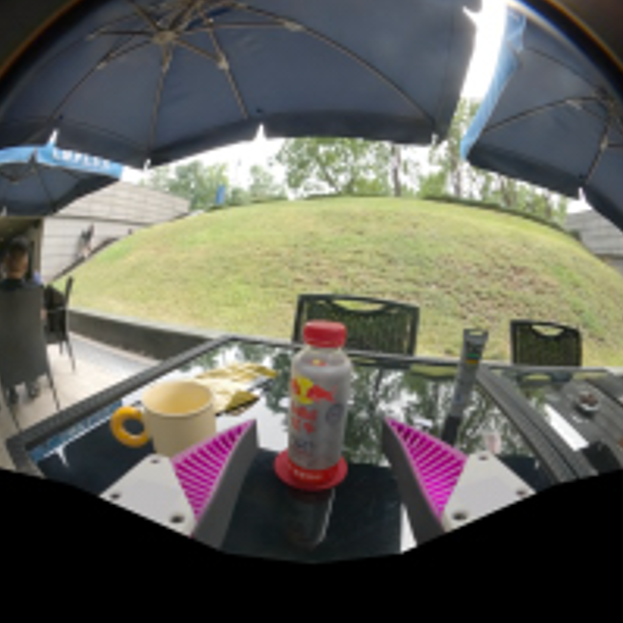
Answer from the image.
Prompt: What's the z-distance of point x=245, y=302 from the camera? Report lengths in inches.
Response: ~134.6 inches

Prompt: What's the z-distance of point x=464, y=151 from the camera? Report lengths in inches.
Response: ~54.9 inches

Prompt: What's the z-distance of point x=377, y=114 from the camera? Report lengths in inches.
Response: ~57.2 inches

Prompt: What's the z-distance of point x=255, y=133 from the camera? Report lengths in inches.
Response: ~66.0 inches

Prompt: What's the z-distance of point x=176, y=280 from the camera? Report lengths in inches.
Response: ~153.8 inches

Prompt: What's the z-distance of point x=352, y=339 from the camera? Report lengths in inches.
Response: ~39.5 inches

